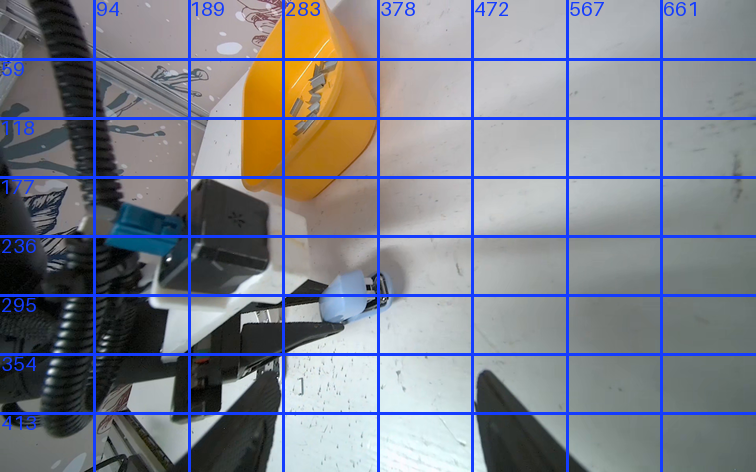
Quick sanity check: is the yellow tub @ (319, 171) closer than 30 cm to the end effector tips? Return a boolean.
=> True
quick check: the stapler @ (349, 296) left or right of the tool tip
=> To bring the tool in line with the stapler @ (349, 296), nudge it left.
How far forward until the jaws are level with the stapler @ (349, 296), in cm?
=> The forward distance from the fingertips along the approach axis to the stapler @ (349, 296) is 7.8 cm.
